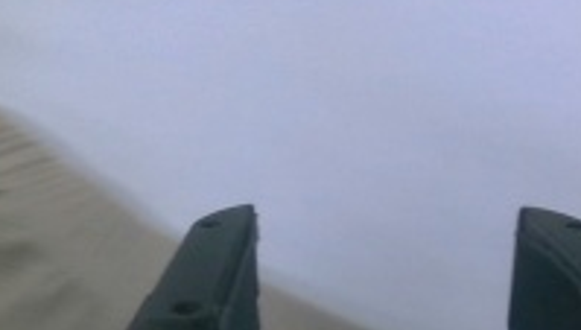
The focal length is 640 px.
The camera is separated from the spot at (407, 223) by 18.5 cm.
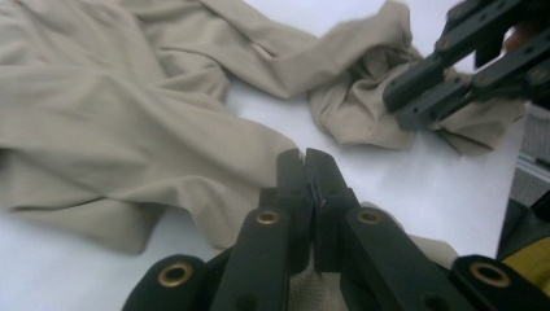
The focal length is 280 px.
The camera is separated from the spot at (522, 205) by 31.6 cm.
